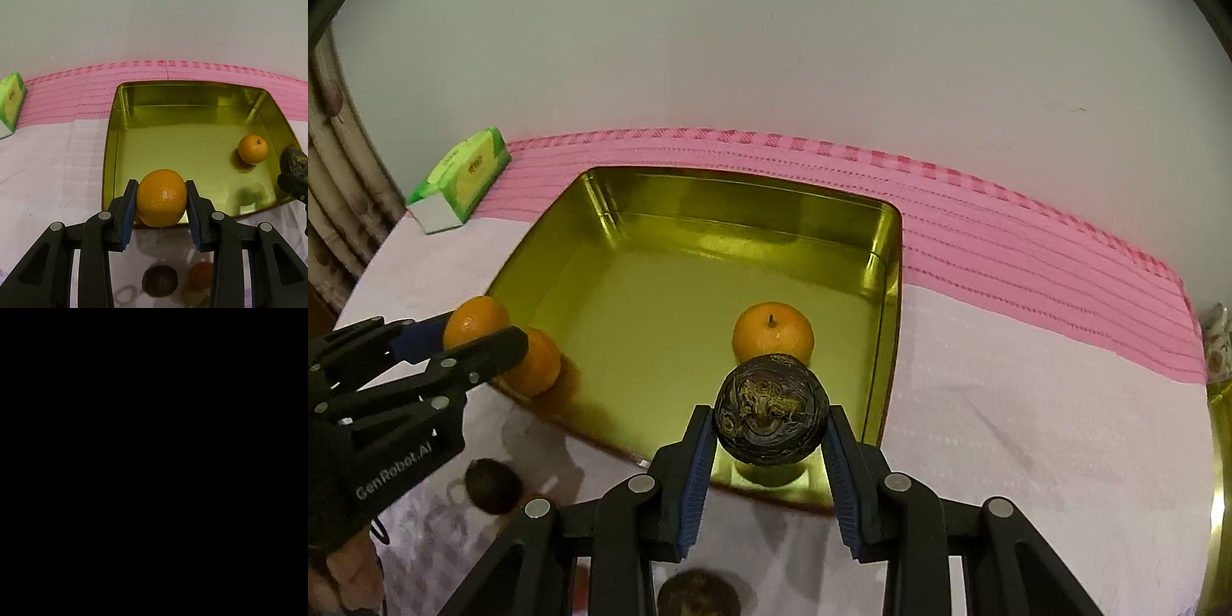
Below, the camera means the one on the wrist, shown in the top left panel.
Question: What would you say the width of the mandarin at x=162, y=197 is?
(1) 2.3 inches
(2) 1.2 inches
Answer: (2) 1.2 inches

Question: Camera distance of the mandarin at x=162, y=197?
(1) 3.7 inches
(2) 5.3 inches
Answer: (1) 3.7 inches

